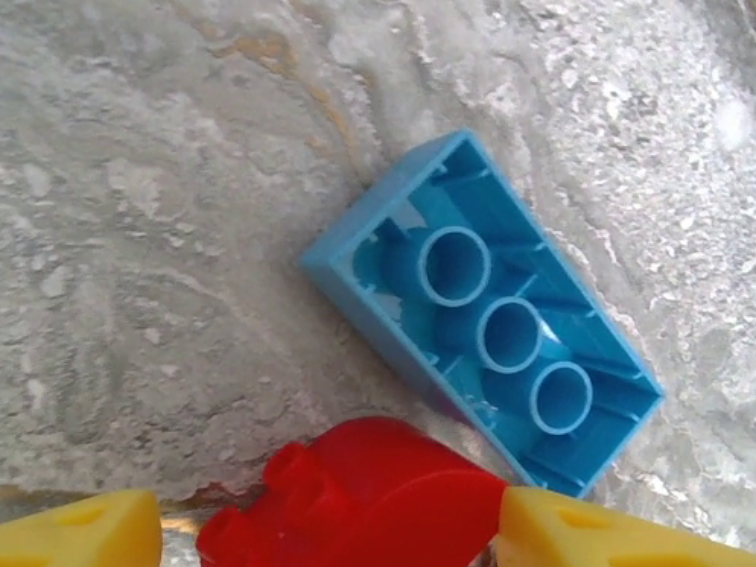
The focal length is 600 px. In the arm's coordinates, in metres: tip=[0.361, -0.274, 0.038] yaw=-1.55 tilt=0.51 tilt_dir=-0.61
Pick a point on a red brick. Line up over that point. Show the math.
Red brick: pixel (349, 534)
Where the gripper would land: (326, 523)
Error right in the picture ~ 0.001 m
Error up in the picture ~ 0.001 m
Picture right, in the arm's axes = (cos(yaw), sin(yaw)) = (cos(-1.55), sin(-1.55)) = (0.021, -1.000)
Picture up, in the arm's axes = (-sin(yaw), cos(yaw)) = (1.000, 0.021)
Move = error right * picture right + error up * picture up = 0.001 * (0.021, -1.000) + 0.001 * (1.000, 0.021) = (0.001, -0.001) m
Goal = tip + move = (0.361, -0.274) + (0.001, -0.001) = (0.362, -0.275) m
Distance to move = sqrt(0.001**2 + (-0.001)**2) = 0.001 m
Lined up to begin with (within 0.02 m)? 0.001 < 0.02, so yes
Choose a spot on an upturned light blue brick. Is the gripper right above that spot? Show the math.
Upturned light blue brick: pixel (481, 332)
Where the gripper would land: (326, 523)
Error right in the picture ~ 0.027 m
Error up in the picture ~ 0.028 m
Picture right, in the arm's axes = (cos(yaw), sin(yaw)) = (cos(-1.55), sin(-1.55)) = (0.021, -1.000)
Picture up, in the arm's axes = (-sin(yaw), cos(yaw)) = (1.000, 0.021)
Move = error right * picture right + error up * picture up = 0.027 * (0.021, -1.000) + 0.028 * (1.000, 0.021) = (0.029, -0.026) m
Goal = tip + move = (0.361, -0.274) + (0.029, -0.026) = (0.390, -0.300) m
Distance to move = sqrt(0.029**2 + (-0.026)**2) = 0.039 m
Lined up (within 0.02 m)? 0.039 >= 0.02, so no
